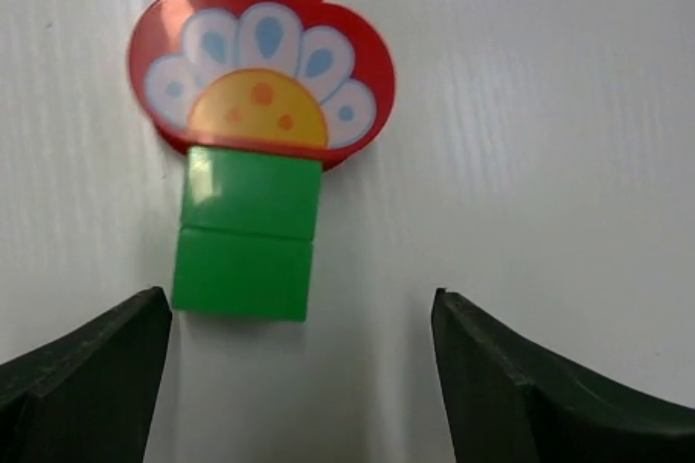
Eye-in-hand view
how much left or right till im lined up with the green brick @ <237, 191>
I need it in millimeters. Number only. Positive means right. -14
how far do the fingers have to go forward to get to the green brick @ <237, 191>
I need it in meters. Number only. 0.014
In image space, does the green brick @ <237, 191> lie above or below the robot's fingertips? above
